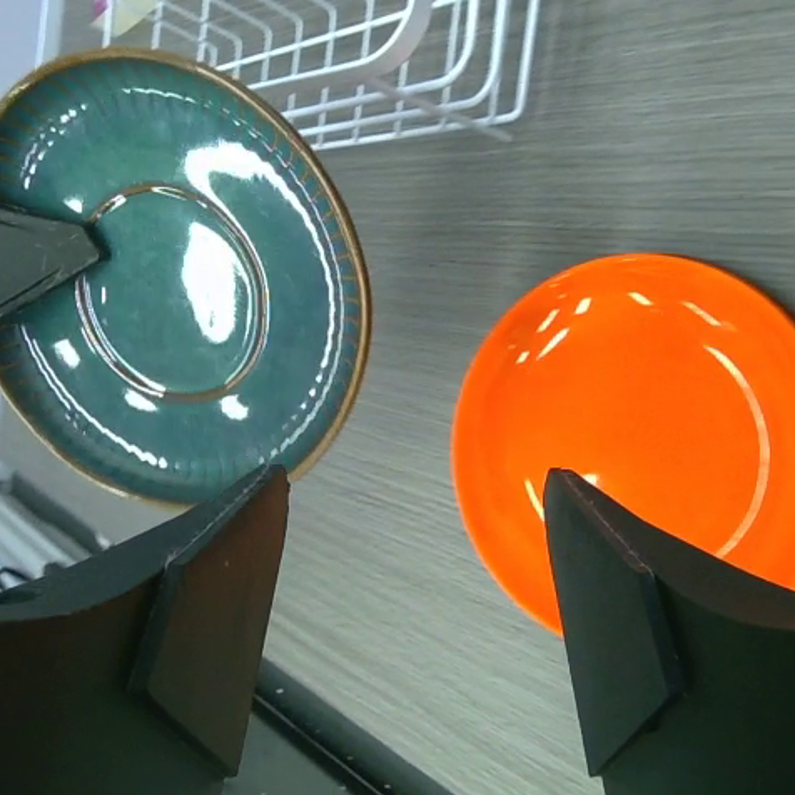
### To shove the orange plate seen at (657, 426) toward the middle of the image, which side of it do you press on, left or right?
right

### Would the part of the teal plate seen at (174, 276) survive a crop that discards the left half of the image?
no

